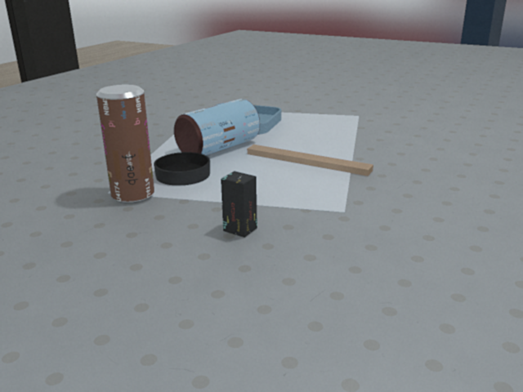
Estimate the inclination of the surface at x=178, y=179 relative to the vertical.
Roughly 3 degrees
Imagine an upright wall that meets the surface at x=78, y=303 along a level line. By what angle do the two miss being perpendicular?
Roughly 0 degrees
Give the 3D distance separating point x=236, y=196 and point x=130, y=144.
Roughly 5.9 inches
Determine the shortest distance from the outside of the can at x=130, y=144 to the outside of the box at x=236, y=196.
Roughly 4.8 inches
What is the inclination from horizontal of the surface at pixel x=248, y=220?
Roughly 90 degrees
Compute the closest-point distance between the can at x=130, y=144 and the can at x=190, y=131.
Roughly 4.0 inches
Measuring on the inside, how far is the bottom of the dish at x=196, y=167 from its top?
Roughly 0.6 inches
